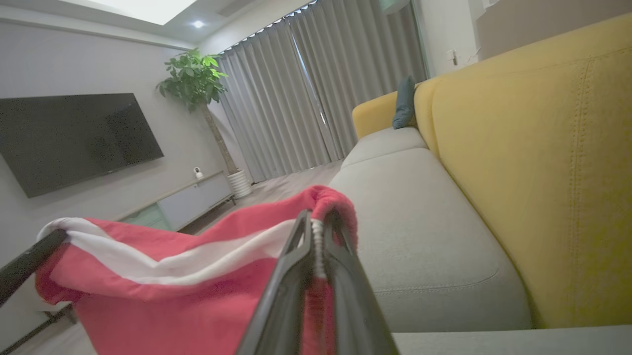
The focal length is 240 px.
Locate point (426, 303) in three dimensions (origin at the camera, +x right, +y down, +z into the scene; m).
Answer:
(0.202, 0.196, 0.442)

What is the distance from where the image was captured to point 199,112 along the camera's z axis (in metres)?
3.398

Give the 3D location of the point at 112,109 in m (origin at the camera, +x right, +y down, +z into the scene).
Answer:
(-1.958, -0.844, 2.275)

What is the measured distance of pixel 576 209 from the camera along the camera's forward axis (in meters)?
0.298

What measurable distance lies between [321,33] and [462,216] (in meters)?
3.431

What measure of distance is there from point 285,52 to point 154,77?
66.97 inches

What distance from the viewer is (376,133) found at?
89.84 inches

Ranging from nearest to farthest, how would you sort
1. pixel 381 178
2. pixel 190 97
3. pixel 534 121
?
pixel 534 121
pixel 381 178
pixel 190 97

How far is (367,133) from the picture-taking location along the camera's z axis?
2.607 metres

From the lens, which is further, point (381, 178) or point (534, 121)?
point (381, 178)

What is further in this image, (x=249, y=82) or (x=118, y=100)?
(x=249, y=82)

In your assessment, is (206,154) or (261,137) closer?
(206,154)

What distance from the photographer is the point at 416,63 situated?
3032mm

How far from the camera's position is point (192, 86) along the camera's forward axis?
308.7 centimetres

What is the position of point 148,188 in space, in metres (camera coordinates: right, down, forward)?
(-1.750, -0.096, 2.513)

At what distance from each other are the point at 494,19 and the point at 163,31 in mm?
3712

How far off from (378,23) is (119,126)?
3141mm

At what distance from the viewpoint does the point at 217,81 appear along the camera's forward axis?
10.645 feet

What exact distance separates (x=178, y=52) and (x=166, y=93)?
82.3cm

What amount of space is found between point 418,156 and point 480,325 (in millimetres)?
909

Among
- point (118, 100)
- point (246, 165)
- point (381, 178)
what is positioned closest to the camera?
point (381, 178)

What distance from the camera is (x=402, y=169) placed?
1048mm

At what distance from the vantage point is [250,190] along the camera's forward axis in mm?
3642
